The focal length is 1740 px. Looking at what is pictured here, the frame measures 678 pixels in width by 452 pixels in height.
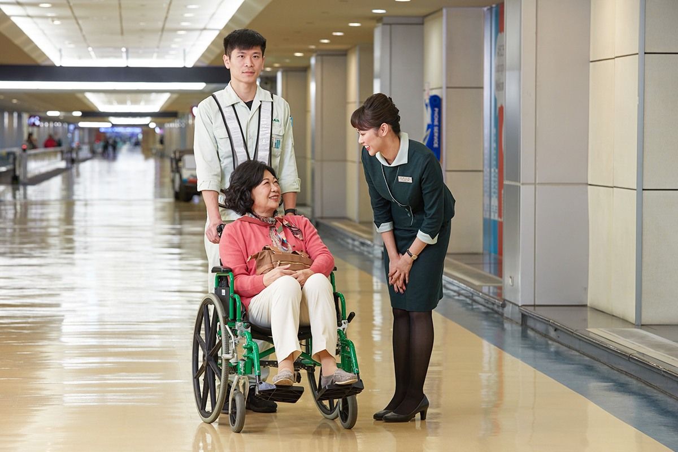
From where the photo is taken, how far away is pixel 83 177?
6018 centimetres

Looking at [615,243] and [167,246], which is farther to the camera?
[167,246]

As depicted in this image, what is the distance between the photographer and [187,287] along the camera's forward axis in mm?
15099

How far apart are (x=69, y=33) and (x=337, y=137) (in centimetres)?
604

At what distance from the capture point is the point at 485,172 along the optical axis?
1893 centimetres

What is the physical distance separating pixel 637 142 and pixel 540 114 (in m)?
1.46

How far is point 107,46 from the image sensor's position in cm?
3514

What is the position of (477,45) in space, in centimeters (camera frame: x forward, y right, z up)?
(1773, 141, 184)

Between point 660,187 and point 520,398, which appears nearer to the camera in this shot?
point 520,398

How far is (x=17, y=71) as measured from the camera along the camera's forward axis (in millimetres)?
36064

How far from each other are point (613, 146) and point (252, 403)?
4.45 m

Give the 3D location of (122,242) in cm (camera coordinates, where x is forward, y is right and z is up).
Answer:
(2178, -271, -21)

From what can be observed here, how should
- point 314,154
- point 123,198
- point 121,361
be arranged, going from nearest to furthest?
1. point 121,361
2. point 314,154
3. point 123,198

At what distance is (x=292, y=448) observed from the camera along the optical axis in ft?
22.3

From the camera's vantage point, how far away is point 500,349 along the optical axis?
10.6 metres

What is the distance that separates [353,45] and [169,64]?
1485 cm

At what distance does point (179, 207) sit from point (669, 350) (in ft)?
82.6

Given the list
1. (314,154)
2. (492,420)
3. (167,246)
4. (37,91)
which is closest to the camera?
(492,420)

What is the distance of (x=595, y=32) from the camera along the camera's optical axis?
470 inches

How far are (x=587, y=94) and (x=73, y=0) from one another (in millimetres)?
12699

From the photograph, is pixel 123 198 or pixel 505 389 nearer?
pixel 505 389

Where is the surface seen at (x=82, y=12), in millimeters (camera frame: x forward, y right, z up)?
(25834, -3816, 3169)

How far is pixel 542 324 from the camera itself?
11.5m
